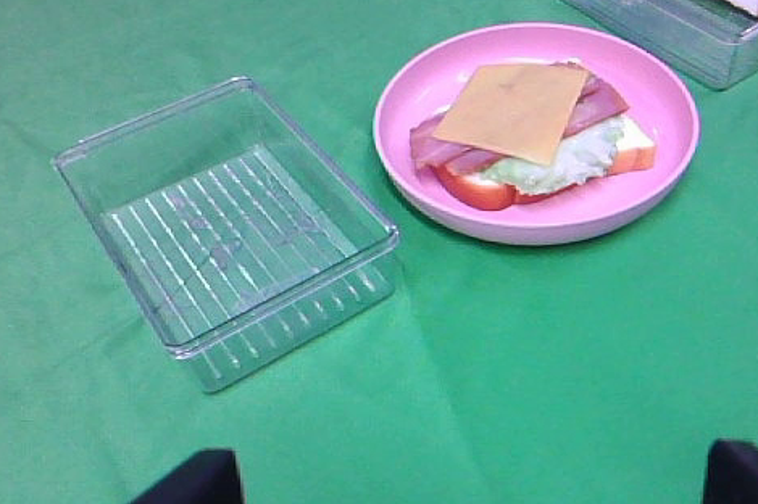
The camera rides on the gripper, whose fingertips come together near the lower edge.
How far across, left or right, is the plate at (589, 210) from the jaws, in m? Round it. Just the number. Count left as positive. -0.08
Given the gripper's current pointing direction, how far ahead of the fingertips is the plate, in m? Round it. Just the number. 0.38
